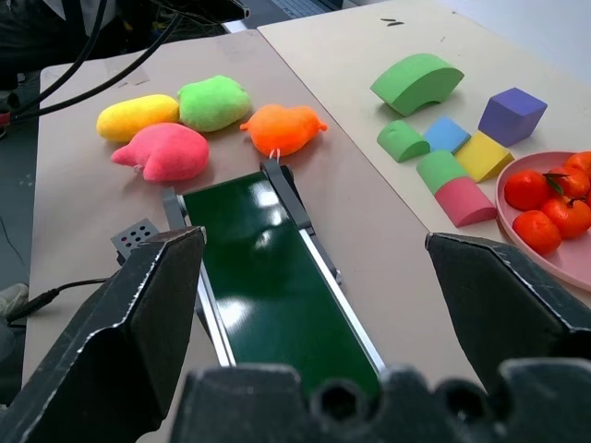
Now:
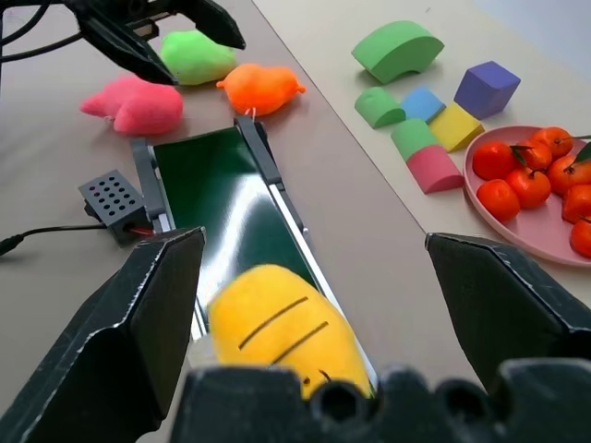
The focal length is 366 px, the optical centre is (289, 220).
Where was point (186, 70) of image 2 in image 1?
[210, 115]
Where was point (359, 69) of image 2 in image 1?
[379, 103]
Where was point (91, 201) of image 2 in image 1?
[123, 252]
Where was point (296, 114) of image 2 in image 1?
[320, 153]
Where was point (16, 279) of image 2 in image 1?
[52, 332]
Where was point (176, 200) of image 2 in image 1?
[208, 249]
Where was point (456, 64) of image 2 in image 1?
[478, 92]
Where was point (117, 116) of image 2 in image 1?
[147, 165]
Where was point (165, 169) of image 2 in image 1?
[195, 216]
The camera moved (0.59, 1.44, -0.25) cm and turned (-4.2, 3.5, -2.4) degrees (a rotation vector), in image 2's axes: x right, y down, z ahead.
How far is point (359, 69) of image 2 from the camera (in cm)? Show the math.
Match in image 1: (379, 103)
Lens distortion: small
Without the rotation = (379, 103) rotated by (4.2, -3.5, 2.4) degrees = (363, 78)
Parallax in y = 78 − 69 = 9 px, too small to triangulate
Depth ≈ 51.4 cm
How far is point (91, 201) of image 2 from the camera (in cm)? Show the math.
Match in image 1: (123, 252)
Lens distortion: small
Without the rotation = (123, 252) rotated by (4.2, -3.5, 2.4) degrees = (95, 218)
Parallax in y = 218 − 201 = 17 px
Pixels from centre = 218 − 220 = -2 px
Depth = (focal length × move down − pixels from centre × move ahead) ÷ parallax = (366 × 1.44 − (-2) × (-0.25)) ÷ 17 = (527.04 − 0.5) ÷ 17 = 526.54 ÷ 17 = 31.0 cm
